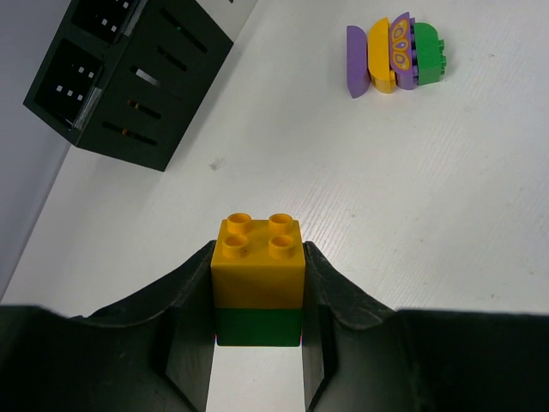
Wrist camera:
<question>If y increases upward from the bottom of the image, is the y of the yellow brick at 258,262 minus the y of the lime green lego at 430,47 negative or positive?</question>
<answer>negative</answer>
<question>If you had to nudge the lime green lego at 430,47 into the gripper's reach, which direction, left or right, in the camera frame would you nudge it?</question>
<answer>left</answer>
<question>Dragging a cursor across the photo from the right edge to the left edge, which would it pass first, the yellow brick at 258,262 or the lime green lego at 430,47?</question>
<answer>the lime green lego</answer>
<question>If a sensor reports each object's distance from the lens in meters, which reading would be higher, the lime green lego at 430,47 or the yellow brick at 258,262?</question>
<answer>the lime green lego</answer>
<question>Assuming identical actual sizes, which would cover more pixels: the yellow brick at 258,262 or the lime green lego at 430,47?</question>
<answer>the yellow brick</answer>
